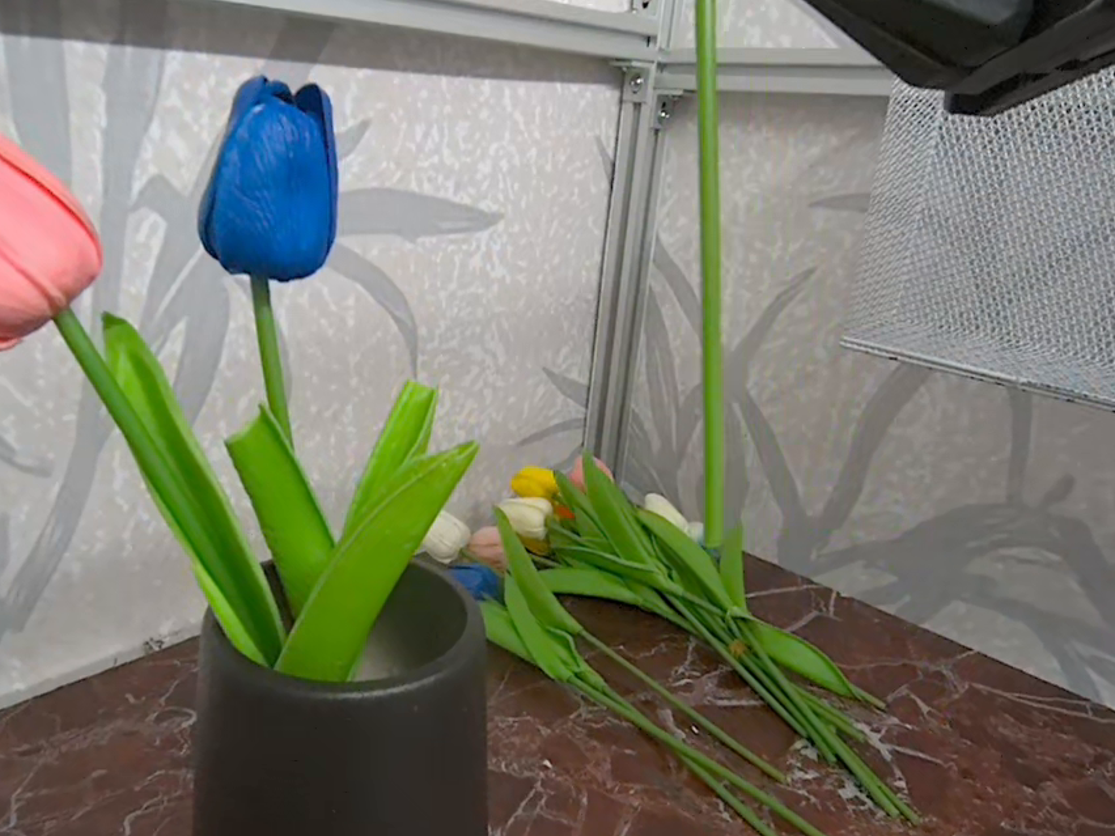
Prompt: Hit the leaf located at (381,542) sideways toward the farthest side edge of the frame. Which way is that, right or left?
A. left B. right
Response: B. right

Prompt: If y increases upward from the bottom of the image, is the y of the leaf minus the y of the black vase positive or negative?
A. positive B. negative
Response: A. positive

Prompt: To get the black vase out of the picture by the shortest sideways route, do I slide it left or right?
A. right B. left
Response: B. left

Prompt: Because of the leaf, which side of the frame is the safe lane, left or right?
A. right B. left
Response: A. right

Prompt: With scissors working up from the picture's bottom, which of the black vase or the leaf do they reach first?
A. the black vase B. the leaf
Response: A. the black vase

